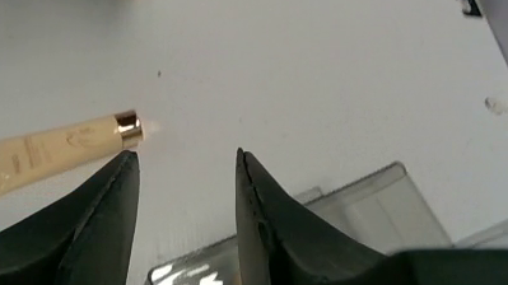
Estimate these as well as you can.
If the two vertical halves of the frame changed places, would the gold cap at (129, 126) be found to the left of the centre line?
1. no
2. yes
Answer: 1
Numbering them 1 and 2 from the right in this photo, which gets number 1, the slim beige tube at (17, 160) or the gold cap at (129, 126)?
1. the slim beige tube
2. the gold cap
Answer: 2
